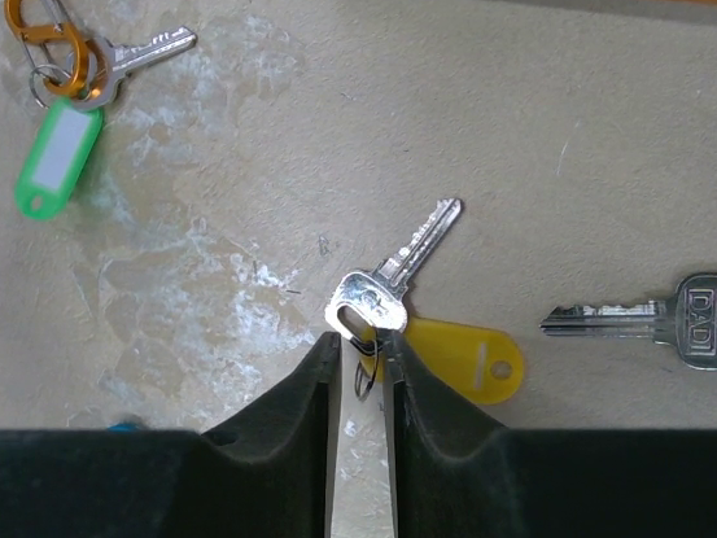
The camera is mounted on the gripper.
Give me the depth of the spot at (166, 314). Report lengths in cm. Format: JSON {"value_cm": 18.2}
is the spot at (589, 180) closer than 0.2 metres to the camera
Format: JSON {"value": true}
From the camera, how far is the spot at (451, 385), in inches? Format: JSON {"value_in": 5.9}
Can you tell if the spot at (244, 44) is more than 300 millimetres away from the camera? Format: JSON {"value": false}
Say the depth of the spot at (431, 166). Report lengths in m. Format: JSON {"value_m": 0.148}
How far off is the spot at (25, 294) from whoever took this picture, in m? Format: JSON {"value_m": 0.202}
